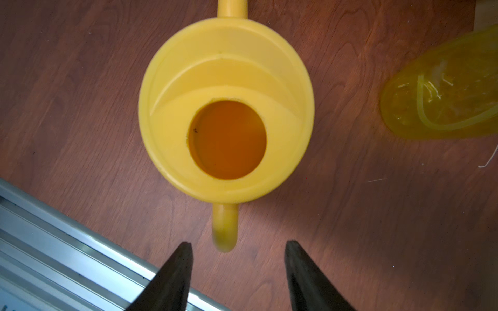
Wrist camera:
Q1. To extend this photo's scene beyond the yellow bottle near x=440, y=97, continuing away from the gripper, should I add canvas on the left or right edge?
A1. right

Q2. Suppose the gripper grabbed at its current spot and missed the yellow bottle near x=440, y=97; from the camera's view, was the miss to the right or left of the yellow bottle near x=440, y=97?
A2. left

